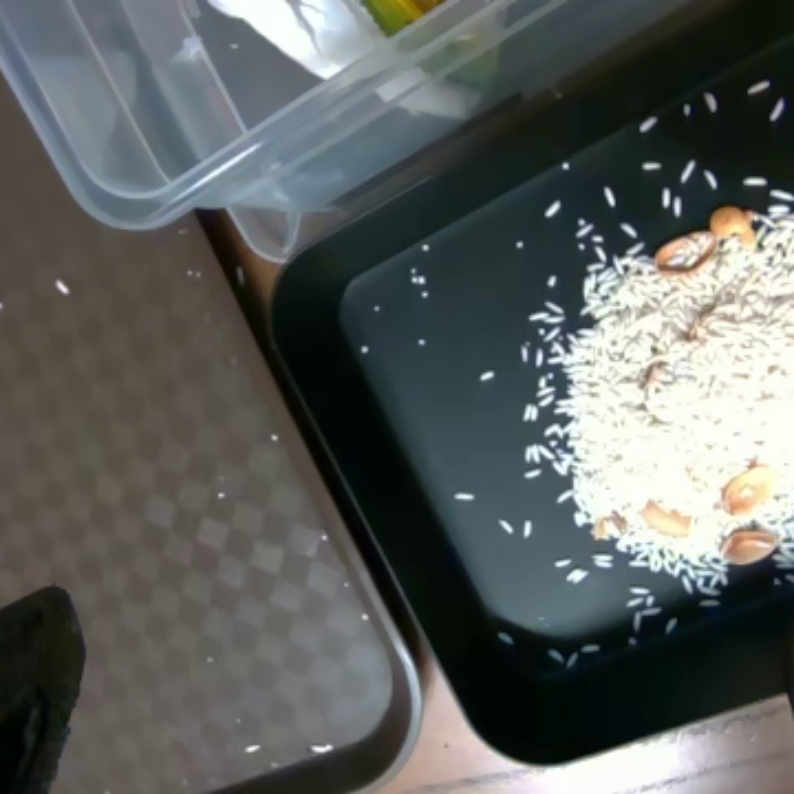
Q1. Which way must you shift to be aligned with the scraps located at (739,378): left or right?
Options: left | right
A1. right

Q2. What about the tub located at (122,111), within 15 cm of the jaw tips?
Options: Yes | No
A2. No

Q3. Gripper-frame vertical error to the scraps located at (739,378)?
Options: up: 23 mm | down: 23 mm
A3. down: 23 mm

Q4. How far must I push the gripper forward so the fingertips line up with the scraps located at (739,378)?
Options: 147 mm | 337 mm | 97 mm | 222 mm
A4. 147 mm

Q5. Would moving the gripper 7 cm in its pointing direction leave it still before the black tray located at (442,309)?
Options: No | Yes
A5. Yes

